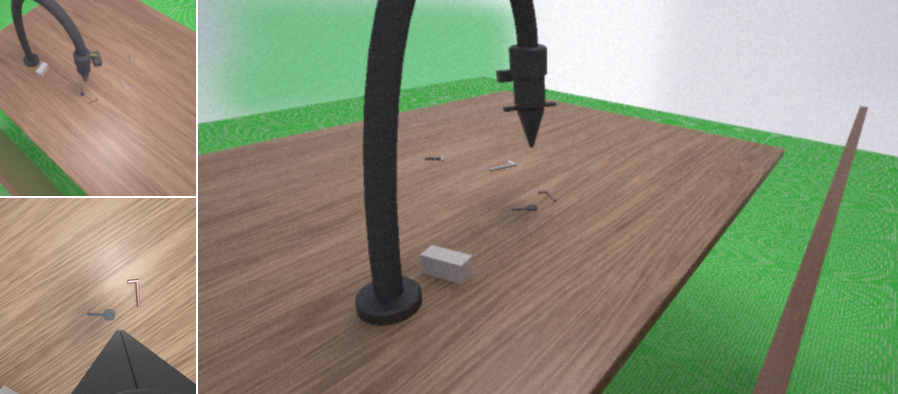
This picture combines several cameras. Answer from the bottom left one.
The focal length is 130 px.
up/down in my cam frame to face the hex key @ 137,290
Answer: up
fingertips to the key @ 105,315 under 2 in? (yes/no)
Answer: no
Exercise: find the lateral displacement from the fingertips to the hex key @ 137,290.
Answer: 2 in to the right
